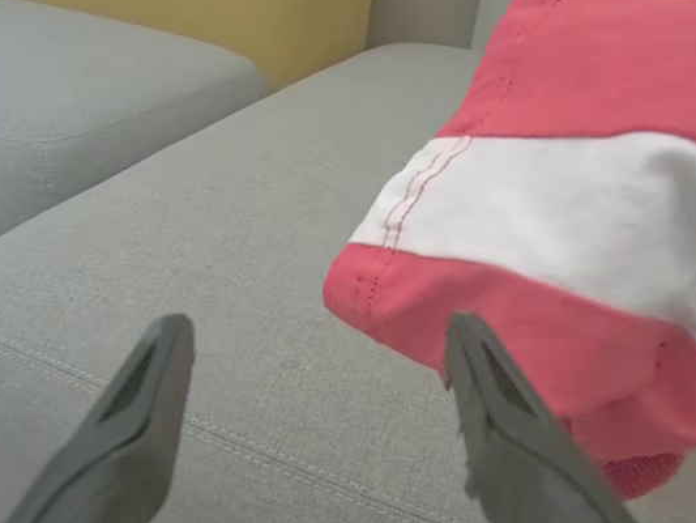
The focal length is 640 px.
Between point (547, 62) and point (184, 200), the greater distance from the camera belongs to point (184, 200).
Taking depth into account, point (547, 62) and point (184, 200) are 0.45 m apart.
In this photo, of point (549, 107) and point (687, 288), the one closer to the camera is point (687, 288).
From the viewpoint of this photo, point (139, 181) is 0.62 m away.
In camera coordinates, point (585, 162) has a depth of 0.15 m.
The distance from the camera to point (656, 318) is 0.14 m.
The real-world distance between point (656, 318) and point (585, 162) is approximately 0.04 m.
